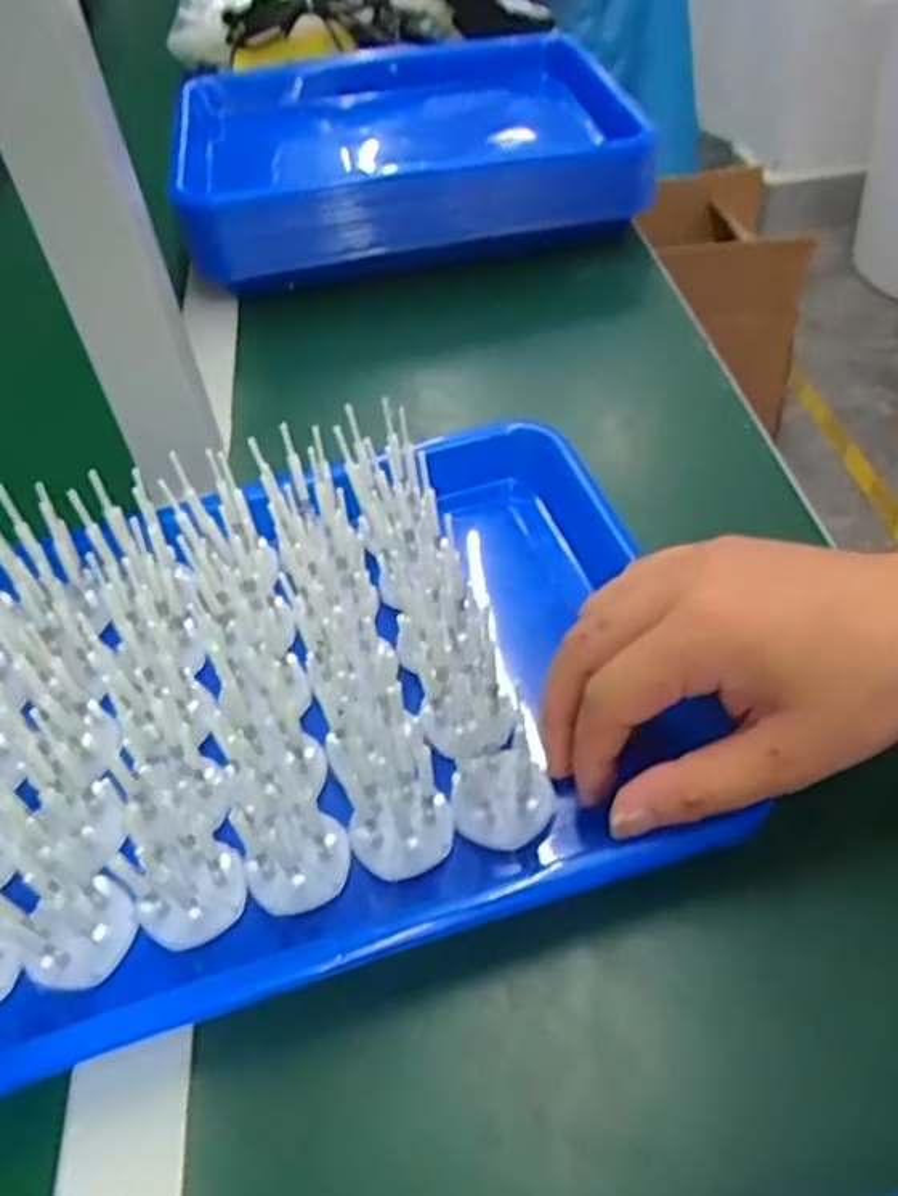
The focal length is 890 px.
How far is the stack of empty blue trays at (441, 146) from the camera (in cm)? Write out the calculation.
Edge pixels: (168, 194), (651, 125)
True span: about 37.5 cm
Span in pixels = sqrt((651 - 168)^2 + (194 - 125)^2) = 488 px
Depth = focal length * true span / span in pixels = 890 * 37.5 / 488 = 68.4 cm
